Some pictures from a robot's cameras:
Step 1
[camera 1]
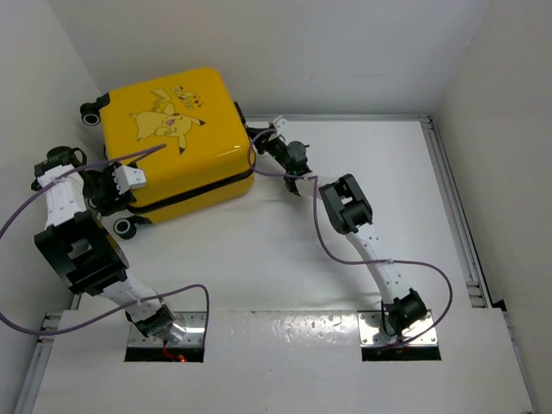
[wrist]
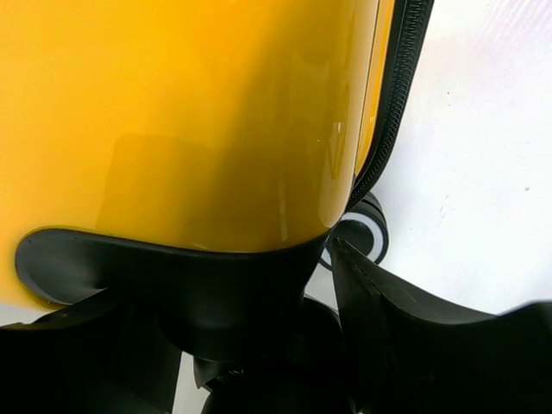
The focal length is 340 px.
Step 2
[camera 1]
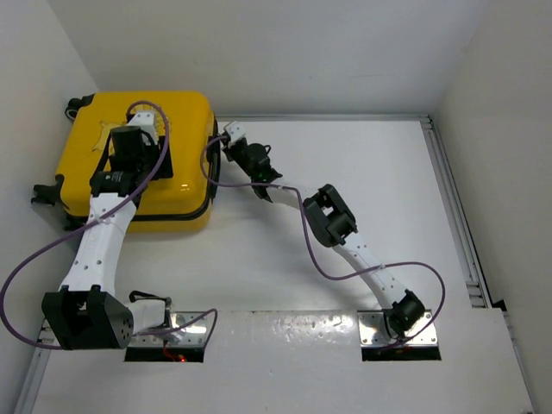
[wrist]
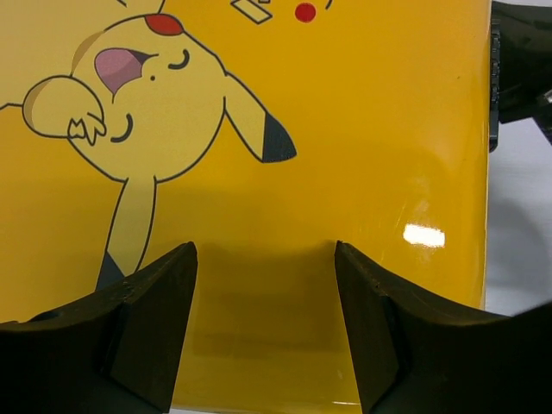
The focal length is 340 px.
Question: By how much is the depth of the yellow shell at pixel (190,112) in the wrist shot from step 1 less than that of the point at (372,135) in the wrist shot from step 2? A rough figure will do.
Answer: 8 cm

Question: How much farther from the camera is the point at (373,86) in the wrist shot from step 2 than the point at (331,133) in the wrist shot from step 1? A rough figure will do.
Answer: 8 cm

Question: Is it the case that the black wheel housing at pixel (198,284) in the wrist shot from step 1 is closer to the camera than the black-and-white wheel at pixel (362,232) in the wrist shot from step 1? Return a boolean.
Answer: true

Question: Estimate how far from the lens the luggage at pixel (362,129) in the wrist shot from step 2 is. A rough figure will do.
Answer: 16 cm

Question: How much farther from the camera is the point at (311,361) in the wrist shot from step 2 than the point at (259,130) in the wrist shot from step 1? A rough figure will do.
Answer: 7 cm

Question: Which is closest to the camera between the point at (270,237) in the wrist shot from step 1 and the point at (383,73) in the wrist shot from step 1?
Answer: the point at (270,237) in the wrist shot from step 1

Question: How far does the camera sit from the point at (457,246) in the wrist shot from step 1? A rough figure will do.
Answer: 25 cm

